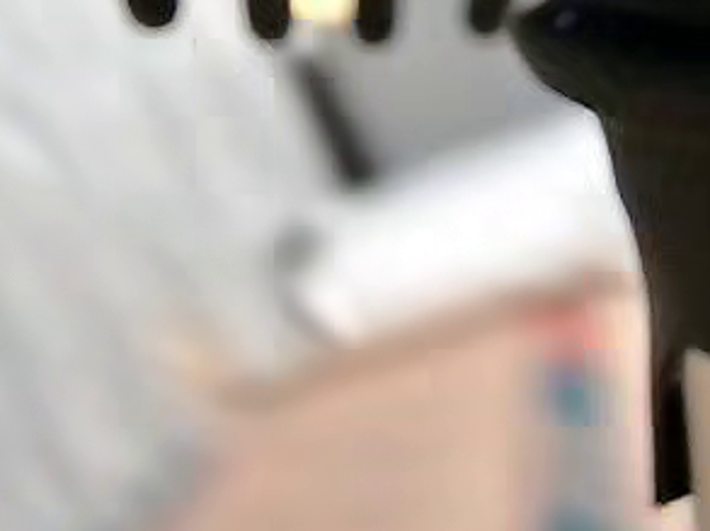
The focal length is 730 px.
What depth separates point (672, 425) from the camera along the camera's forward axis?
0.318 ft

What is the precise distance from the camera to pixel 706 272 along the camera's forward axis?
0.075 m

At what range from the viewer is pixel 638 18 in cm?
6.3

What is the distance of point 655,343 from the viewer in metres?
0.092

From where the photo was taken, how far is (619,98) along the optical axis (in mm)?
66

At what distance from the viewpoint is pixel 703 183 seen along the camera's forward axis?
68 millimetres

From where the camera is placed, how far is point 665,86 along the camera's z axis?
0.061 m

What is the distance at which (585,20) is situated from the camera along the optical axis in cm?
6.8
